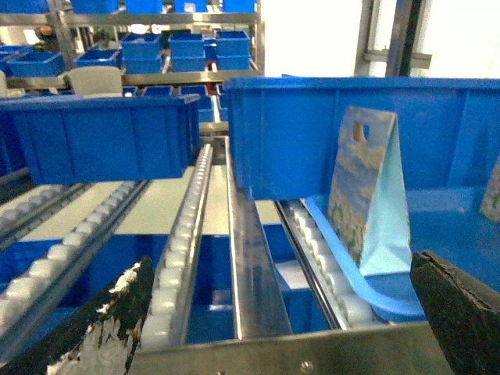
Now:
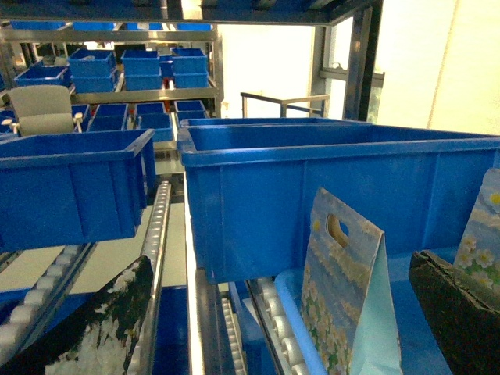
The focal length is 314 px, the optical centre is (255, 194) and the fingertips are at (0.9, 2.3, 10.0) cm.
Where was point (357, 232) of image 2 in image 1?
[376, 125]
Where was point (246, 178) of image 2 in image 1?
[284, 103]
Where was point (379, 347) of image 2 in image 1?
[390, 226]
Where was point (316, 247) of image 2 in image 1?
[342, 157]
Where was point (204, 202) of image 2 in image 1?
[246, 123]
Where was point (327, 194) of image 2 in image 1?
[354, 108]
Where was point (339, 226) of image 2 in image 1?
[362, 131]
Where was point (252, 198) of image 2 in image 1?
[288, 122]
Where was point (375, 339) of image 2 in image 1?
[387, 218]
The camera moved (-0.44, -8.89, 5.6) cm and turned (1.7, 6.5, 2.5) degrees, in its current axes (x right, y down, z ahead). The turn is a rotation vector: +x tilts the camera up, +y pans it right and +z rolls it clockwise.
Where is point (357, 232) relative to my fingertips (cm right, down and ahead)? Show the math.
In image 1: (376, 125)
Lens distortion: small
Without the rotation = (376, 125) rotated by (-1.7, -6.5, -2.5) degrees = (333, 133)
Shift in y = 133 - 232 = -99 px
Pixels from centre = 133 - 194 = -61 px
Depth = (focal length * move down - pixels from centre * move ahead) / shift = (314 * (-8.89) - (-61) * 5.6) / (-99) = (-2791.46 - (-341.6)) / (-99) = -2449.86 / (-99) = 24.7 cm
Right of the camera = (x - centre x) * depth / focal length = (357 - 255) * 24.7 / 314 = 8.0 cm
Down from the camera = (y - centre y) * depth / focal length = (232 - 194) * 24.7 / 314 = 3.0 cm
Offset = (right, down, depth) - fingertips = (8.0, 3.0, 24.7) - (0.9, 2.3, 10.0) = (7.1, 0.7, 14.7) cm
If I closed now, would that point be between the fingertips? no
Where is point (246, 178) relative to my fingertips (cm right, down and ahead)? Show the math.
In image 1: (284, 103)
Lens distortion: small
Without the rotation = (284, 103) rotated by (-1.7, -6.5, -2.5) degrees = (244, 113)
Shift in y = 113 - 178 = -65 px
Pixels from centre = 113 - 194 = -81 px
Depth = (focal length * move down - pixels from centre * move ahead) / shift = (314 * (-8.89) - (-81) * 5.6) / (-65) = (-2791.46 - (-453.6)) / (-65) = -2337.86 / (-65) = 36.0 cm
Right of the camera = (x - centre x) * depth / focal length = (246 - 255) * 36.0 / 314 = -1.0 cm
Down from the camera = (y - centre y) * depth / focal length = (178 - 194) * 36.0 / 314 = -1.8 cm
Offset = (right, down, depth) - fingertips = (-1.0, -1.8, 36.0) - (0.9, 2.3, 10.0) = (-1.9, -4.1, 26.0) cm
If I closed now, would that point be between the fingertips? no
